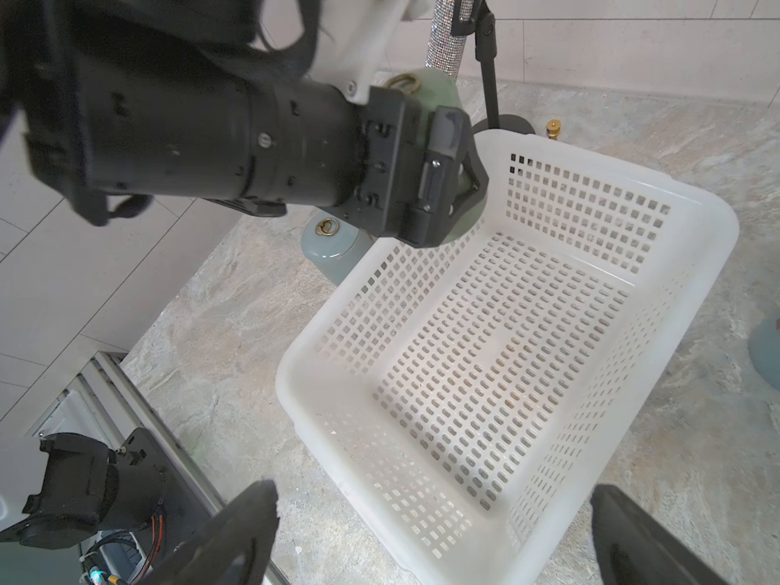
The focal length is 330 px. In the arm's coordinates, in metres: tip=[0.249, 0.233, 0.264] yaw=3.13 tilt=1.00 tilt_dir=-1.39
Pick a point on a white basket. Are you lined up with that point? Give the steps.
White basket: at (467, 379)
Going straight down, the gripper lands at: (512, 501)
Error right in the picture ~ -0.037 m
Error up in the picture ~ 0.110 m
Picture right, in the arm's axes = (cos(yaw), sin(yaw)) = (cos(3.13), sin(3.13)) = (-1.000, 0.012)
Picture up, in the arm's axes = (-sin(yaw), cos(yaw)) = (-0.012, -1.000)
Move = error right * picture right + error up * picture up = -0.037 * (-1.000, 0.012) + 0.110 * (-0.012, -1.000) = (0.036, -0.110) m
New position = tip + move = (0.249, 0.233) + (0.036, -0.110) = (0.285, 0.123) m
Distance to move = sqrt(0.036**2 + (-0.110)**2) = 0.116 m
Lined up (within 0.02 m)? 0.116 >= 0.02, so no
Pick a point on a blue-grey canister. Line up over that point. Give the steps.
Blue-grey canister: at (334, 242)
Going straight down, the gripper lands at: (512, 501)
Error right in the picture ~ -0.169 m
Error up in the picture ~ 0.242 m
Picture right, in the arm's axes = (cos(yaw), sin(yaw)) = (cos(3.13), sin(3.13)) = (-1.000, 0.012)
Picture up, in the arm's axes = (-sin(yaw), cos(yaw)) = (-0.012, -1.000)
Move = error right * picture right + error up * picture up = -0.169 * (-1.000, 0.012) + 0.242 * (-0.012, -1.000) = (0.166, -0.244) m
New position = tip + move = (0.249, 0.233) + (0.166, -0.244) = (0.415, -0.011) m
Distance to move = sqrt(0.166**2 + (-0.244)**2) = 0.295 m
Lined up to begin with (within 0.02 m)? 0.295 >= 0.02, so no
